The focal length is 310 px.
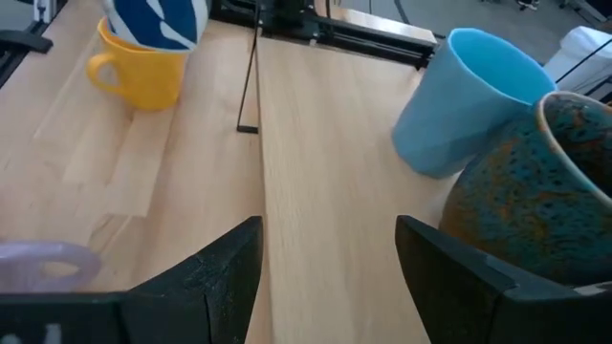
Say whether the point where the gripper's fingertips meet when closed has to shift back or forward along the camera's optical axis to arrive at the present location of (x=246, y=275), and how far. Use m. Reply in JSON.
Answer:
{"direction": "back", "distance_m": 0.027}

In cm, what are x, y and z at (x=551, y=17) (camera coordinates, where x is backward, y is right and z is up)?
(-423.1, 339.8, 214.8)

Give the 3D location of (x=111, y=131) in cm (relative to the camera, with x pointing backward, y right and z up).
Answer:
(-38.0, -23.7, 5.2)

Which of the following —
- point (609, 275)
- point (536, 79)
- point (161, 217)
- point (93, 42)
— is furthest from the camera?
point (93, 42)

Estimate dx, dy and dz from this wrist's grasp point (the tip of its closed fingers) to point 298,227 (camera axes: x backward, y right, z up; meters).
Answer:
(-0.103, -0.014, -0.018)

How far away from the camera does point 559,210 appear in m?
0.15

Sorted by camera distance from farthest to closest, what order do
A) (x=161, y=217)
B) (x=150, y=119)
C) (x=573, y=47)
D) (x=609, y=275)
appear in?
(x=573, y=47), (x=150, y=119), (x=161, y=217), (x=609, y=275)

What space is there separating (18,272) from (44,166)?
14.2 centimetres

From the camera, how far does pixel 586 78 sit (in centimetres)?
214.9

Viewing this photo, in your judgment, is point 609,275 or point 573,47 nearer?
point 609,275

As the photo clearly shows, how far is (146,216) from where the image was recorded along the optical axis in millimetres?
333

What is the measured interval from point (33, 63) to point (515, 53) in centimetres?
55.2

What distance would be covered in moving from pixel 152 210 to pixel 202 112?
0.16m

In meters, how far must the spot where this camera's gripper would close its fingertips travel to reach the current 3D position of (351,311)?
0.10

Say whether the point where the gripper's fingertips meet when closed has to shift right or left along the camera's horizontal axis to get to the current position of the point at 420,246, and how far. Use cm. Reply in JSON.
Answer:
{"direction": "right", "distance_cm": 2.2}

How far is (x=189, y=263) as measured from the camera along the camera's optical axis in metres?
0.07

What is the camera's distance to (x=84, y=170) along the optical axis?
342mm

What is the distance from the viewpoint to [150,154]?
377 millimetres

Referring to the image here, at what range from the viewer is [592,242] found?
5.59 inches

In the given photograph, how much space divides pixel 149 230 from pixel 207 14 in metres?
0.22

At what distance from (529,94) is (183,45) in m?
0.27

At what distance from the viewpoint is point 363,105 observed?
310mm

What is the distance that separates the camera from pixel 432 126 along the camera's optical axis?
0.24m

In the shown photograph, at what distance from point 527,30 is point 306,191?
471.3 centimetres

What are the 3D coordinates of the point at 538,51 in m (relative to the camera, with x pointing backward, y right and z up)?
(-3.400, 2.596, 1.358)

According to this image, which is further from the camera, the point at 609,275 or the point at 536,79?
the point at 536,79
